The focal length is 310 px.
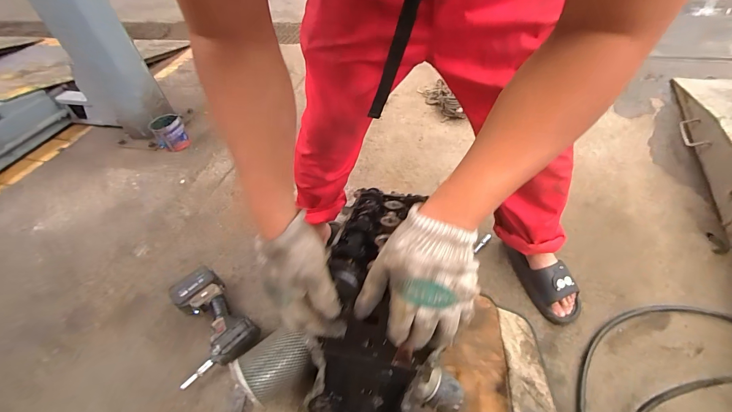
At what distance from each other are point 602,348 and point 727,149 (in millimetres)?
854

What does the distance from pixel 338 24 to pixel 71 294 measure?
1.106 m

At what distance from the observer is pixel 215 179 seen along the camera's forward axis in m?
1.247

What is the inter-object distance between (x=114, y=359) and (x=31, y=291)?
413 mm

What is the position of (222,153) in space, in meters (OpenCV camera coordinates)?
(-0.608, -0.221, 1.304)

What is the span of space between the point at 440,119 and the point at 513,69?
37.33 inches

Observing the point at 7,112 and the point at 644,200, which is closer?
the point at 644,200

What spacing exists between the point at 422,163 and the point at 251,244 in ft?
2.320

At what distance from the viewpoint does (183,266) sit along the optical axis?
100.1cm

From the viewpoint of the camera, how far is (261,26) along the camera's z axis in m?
0.332

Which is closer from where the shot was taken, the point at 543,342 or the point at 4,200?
the point at 543,342

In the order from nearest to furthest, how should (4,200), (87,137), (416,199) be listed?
(416,199) → (4,200) → (87,137)

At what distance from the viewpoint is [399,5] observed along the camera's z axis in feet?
1.550

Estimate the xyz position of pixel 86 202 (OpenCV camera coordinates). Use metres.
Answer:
(-1.059, -0.014, 1.166)

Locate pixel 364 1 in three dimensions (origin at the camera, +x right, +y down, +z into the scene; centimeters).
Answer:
(-0.2, -31.4, 47.1)

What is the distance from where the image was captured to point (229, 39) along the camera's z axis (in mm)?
304

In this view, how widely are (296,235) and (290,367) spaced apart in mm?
468

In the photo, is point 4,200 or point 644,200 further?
point 4,200

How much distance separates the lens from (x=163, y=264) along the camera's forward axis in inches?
39.94

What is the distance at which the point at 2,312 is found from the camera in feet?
3.004

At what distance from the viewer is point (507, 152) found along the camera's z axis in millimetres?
298

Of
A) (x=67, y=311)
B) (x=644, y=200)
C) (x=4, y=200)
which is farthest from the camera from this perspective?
(x=4, y=200)

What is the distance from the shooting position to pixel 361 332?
1.373ft
